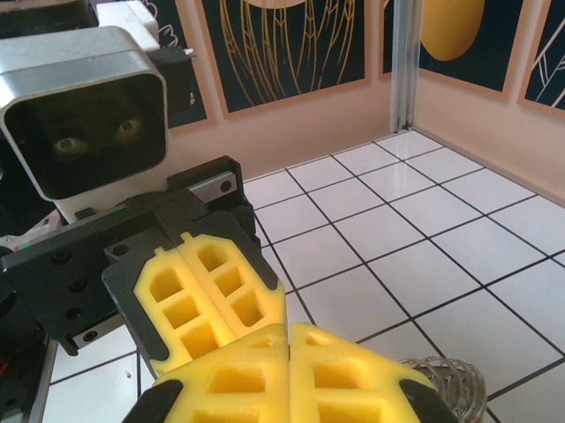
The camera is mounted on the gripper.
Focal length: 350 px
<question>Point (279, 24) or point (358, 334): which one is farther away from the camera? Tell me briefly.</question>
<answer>Of point (279, 24) and point (358, 334), the one sitting further away is point (279, 24).</answer>
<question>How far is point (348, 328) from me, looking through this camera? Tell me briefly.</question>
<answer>The distance from the camera to point (348, 328) is 38.9 centimeters.</answer>
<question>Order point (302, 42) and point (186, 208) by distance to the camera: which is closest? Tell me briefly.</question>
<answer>Weighing point (302, 42) against point (186, 208) for camera distance, the nearer is point (186, 208).</answer>
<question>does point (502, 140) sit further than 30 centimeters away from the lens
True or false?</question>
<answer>True</answer>
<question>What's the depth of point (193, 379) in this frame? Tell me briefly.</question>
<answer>Looking through the camera, point (193, 379) is about 6.4 centimeters away.</answer>
